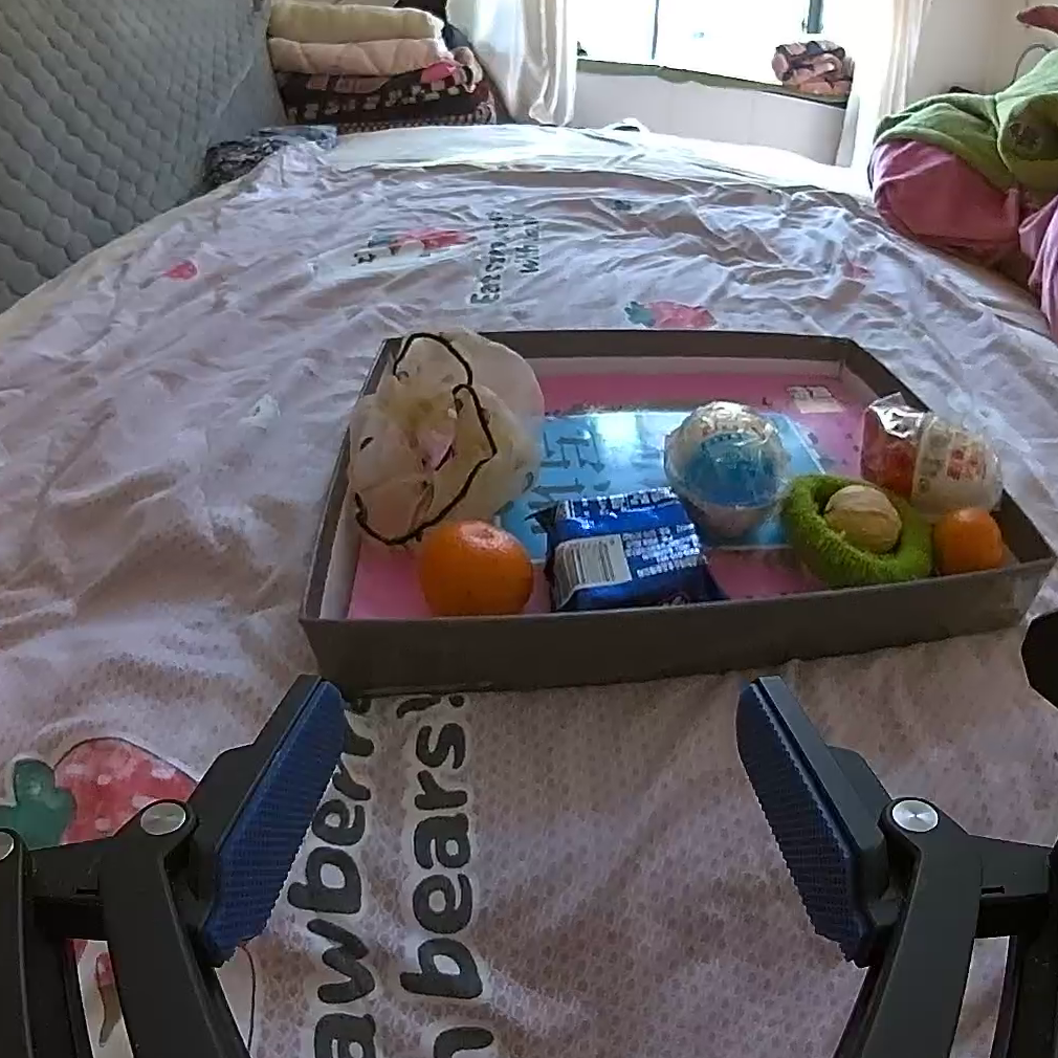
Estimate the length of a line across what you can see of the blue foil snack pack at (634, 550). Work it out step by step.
Physical span ≈ 5.6 cm
Endpoints: (546, 561), (700, 542)
Span in the image = √((700 − 546)² + (561 − 542)²) = 155 px
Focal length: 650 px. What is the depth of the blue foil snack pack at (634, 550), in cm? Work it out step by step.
Distance = focal length × physical span ÷ span in the image = 650 × 5.6 ÷ 155 = 23.5 cm
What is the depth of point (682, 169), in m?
1.073
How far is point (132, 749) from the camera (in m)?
0.169
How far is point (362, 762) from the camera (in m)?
0.187
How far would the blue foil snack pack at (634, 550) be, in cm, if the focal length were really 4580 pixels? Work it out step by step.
Distance = focal length × physical span ÷ span in the image = 4580 × 5.6 ÷ 155 = 165.5 cm
